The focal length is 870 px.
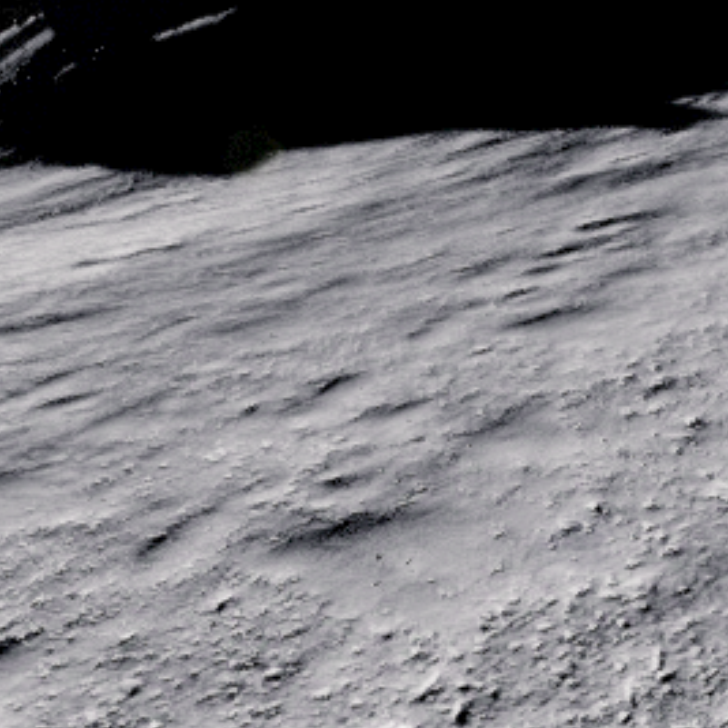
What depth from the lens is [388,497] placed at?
20.6 feet

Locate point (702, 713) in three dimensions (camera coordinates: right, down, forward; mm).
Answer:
(1491, 1518, 3857)

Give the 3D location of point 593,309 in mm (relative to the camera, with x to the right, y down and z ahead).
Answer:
(2451, -604, 9167)

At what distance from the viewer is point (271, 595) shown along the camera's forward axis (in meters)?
5.43

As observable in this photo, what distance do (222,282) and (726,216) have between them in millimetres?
7568

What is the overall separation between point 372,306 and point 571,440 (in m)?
4.86

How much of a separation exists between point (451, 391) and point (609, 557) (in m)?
3.01

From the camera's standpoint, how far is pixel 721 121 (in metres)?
17.0

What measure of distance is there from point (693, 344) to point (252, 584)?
14.8ft

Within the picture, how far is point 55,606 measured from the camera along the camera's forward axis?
5.84 metres

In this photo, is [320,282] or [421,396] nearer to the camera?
[421,396]

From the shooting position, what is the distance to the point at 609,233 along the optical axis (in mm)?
11910

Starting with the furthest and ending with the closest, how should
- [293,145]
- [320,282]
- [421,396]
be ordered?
1. [293,145]
2. [320,282]
3. [421,396]

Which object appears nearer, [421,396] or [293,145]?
[421,396]

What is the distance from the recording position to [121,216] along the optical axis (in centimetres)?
2367

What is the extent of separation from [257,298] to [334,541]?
7107mm

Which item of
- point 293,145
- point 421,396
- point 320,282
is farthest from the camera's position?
point 293,145

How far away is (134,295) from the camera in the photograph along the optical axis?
14285mm

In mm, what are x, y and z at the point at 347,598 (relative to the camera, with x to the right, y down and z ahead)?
(-84, 1365, 5228)

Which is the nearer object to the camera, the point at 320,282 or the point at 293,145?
the point at 320,282

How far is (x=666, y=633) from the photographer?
14.3ft

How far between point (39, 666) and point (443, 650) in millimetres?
2401

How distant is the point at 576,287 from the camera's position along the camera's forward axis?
10.00 meters
